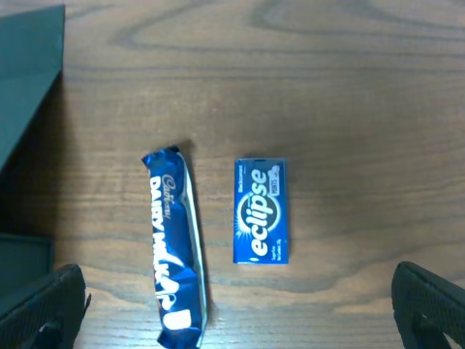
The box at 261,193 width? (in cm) 3.9
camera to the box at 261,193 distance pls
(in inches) 9.1
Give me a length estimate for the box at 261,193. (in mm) 76
